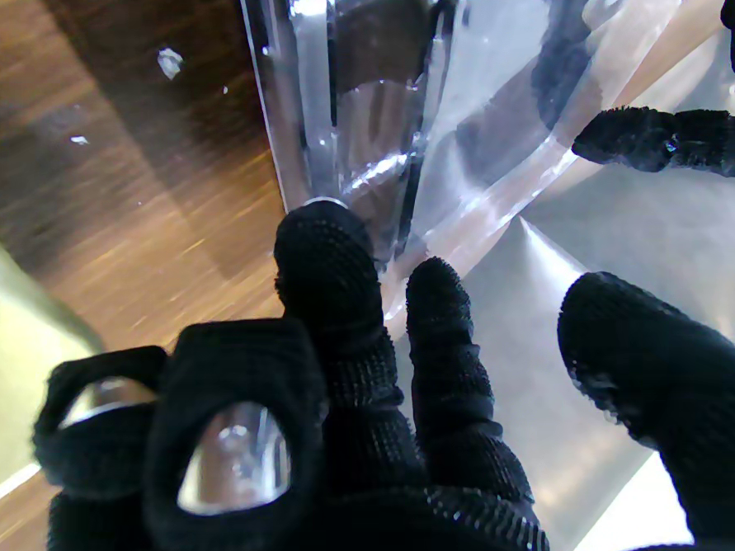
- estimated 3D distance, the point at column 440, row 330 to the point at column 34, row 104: 4 inches
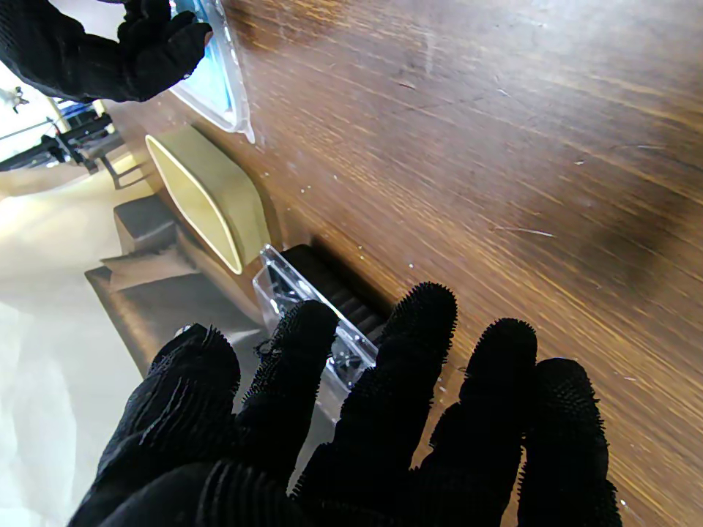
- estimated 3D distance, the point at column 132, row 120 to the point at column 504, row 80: 27 inches
